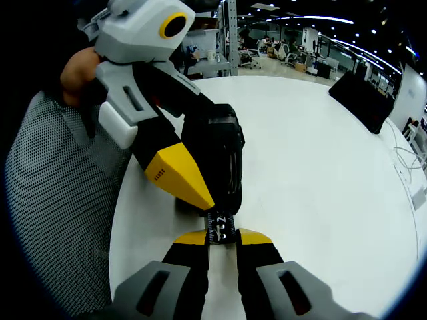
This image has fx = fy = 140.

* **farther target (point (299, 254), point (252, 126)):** Point (252, 126).
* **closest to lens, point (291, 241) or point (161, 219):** Point (291, 241).
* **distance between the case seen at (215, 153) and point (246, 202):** 0.071 m.
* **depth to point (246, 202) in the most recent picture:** 0.140 m.
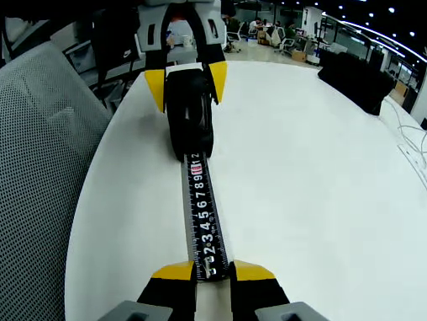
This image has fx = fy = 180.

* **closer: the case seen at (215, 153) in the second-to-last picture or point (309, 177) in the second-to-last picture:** The case seen at (215, 153) in the second-to-last picture.
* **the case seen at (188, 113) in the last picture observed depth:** 0.163 m.
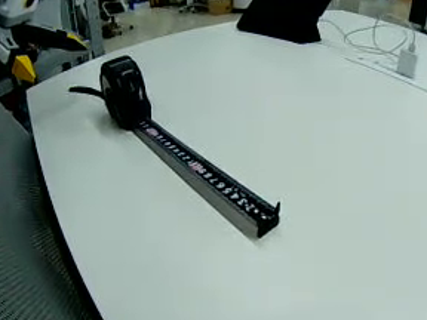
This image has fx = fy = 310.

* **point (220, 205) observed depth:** 0.268 m.
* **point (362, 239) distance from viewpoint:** 0.231 m.
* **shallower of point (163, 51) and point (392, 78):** Point (392, 78).
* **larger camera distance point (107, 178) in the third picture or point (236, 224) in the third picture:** Point (107, 178) in the third picture.
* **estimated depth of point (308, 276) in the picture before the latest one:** 0.106 m.
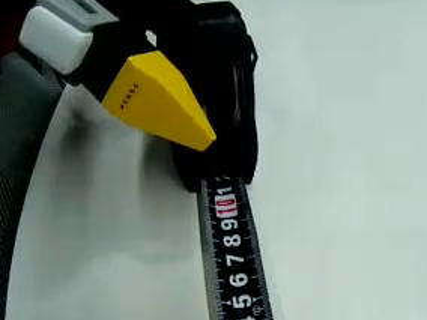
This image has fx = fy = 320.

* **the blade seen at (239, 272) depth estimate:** 0.125 m.
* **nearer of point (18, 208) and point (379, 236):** Point (379, 236).
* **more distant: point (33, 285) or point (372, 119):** Point (372, 119).
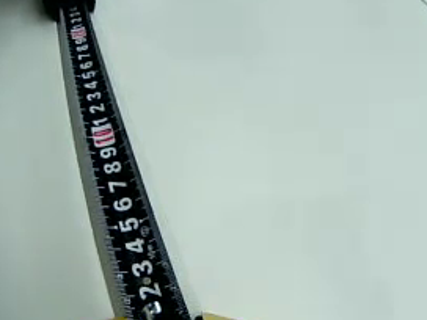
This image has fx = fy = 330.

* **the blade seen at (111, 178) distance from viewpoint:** 0.151 m.
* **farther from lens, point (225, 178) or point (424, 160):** Point (424, 160).
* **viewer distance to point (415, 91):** 0.235 m.
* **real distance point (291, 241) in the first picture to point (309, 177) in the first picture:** 0.085 m.
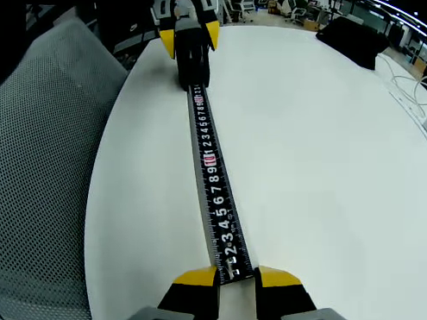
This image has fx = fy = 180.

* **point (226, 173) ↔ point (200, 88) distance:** 0.134 m.
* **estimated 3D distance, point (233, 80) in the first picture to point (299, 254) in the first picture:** 0.431 m.
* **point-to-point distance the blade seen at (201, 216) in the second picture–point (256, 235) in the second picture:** 0.048 m.
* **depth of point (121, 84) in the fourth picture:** 0.126 m.
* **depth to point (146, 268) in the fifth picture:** 0.124 m.
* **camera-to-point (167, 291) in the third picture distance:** 0.213 m.
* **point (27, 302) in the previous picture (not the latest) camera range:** 0.120 m.
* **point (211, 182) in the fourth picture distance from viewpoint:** 0.163 m.
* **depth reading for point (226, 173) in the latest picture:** 0.160 m.
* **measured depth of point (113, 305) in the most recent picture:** 0.102 m.
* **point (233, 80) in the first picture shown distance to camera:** 0.370 m.
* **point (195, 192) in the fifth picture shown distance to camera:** 0.162 m.
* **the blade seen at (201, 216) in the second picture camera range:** 0.137 m.
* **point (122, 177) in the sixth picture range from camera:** 0.178 m.
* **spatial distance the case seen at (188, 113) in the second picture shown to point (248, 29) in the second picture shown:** 5.846 m.
